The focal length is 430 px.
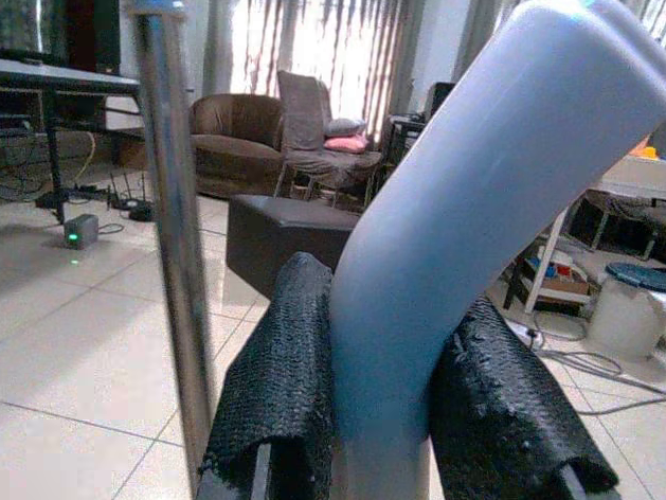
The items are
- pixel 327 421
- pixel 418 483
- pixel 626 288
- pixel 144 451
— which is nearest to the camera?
pixel 327 421

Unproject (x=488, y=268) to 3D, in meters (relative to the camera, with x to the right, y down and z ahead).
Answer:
(0.023, 0.003, 0.064)

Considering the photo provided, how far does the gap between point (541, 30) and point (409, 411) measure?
61 mm

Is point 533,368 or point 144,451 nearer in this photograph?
point 533,368

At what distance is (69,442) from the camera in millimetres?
821

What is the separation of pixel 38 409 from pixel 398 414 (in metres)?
1.050

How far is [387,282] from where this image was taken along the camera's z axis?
0.066m

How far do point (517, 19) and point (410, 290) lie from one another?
4.3 cm

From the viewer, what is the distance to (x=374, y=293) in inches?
2.64

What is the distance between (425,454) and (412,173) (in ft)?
0.166

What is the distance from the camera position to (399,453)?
75 millimetres

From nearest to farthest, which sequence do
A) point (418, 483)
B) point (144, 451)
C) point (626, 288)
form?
point (418, 483), point (144, 451), point (626, 288)

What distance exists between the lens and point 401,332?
0.067m

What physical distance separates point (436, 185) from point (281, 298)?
33mm

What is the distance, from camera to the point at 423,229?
63 millimetres

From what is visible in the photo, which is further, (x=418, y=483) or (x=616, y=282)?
(x=616, y=282)

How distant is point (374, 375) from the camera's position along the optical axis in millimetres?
70

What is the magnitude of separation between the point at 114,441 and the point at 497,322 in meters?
0.959

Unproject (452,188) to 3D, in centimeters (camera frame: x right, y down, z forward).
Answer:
(1.7, -0.9, 6.1)

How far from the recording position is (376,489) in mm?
79

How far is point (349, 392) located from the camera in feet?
0.238

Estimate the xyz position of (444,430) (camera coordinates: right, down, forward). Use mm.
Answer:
(17, 28, 66)

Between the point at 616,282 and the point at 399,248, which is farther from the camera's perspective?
the point at 616,282
